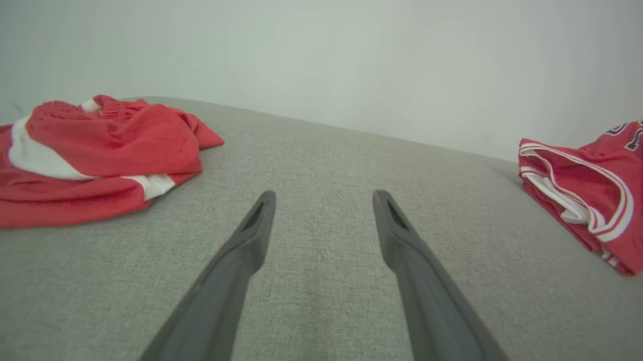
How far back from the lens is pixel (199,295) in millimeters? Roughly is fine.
61 mm

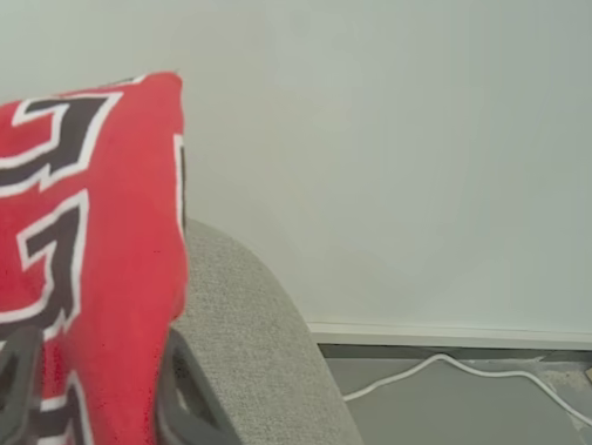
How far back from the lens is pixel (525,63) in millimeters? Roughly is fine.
533 mm

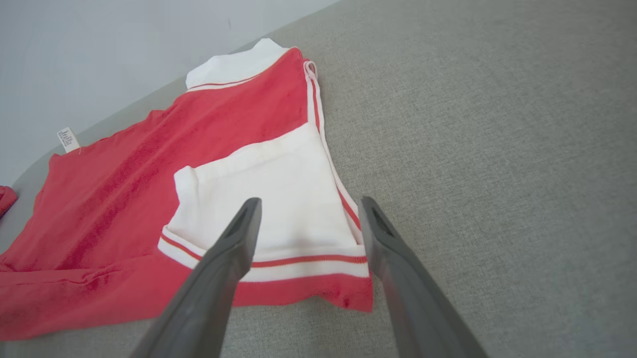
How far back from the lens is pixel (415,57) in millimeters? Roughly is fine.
204 mm

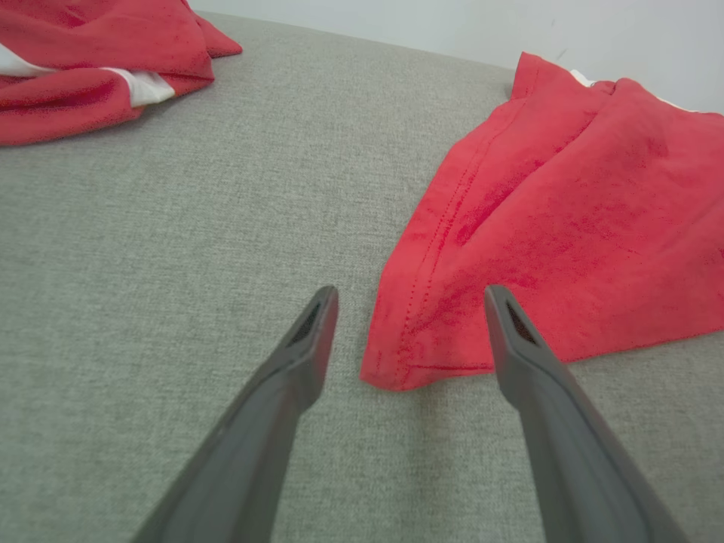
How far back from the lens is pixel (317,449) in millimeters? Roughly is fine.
113 mm

